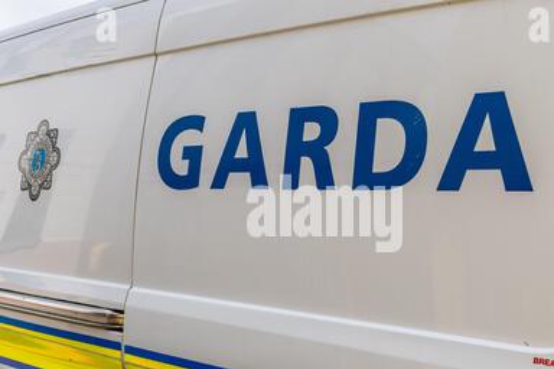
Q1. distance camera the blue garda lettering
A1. 2.11 m

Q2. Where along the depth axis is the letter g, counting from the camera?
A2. 2.44 m

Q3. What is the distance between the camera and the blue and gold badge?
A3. 2.92 m

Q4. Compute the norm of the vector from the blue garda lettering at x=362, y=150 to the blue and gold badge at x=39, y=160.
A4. 1.39 m

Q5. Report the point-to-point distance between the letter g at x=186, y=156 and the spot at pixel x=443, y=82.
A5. 0.84 m

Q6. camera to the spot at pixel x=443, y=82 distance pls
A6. 2.03 m

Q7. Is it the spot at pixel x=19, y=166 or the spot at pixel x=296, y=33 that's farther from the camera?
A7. the spot at pixel x=19, y=166

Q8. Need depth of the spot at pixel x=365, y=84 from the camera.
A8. 2.13 m

